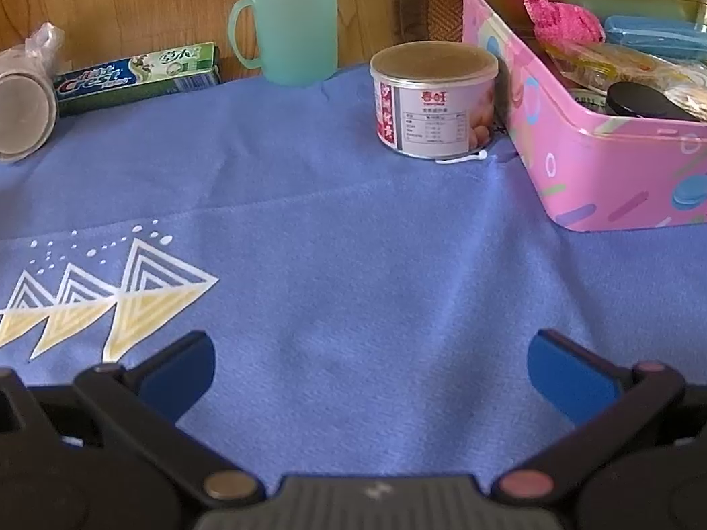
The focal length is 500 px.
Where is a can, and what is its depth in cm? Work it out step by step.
Location: (434, 99)
Opposite edges: (374, 100), (492, 100)
Size in the image = 492 - 374 = 118 px
Physical size ≈ 7.4 cm
Depth = focal length · physical size / size in the image = 500 · 7.4 / 118 = 31.4 cm
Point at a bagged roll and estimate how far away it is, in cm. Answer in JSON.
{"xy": [9, 107], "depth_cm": 34.3}
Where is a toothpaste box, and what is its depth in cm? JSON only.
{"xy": [138, 78], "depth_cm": 42.7}
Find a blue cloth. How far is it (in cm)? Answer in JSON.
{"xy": [338, 241], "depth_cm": 25.6}
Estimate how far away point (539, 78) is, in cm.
25.9
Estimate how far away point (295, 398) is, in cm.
18.6
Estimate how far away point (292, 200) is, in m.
0.286
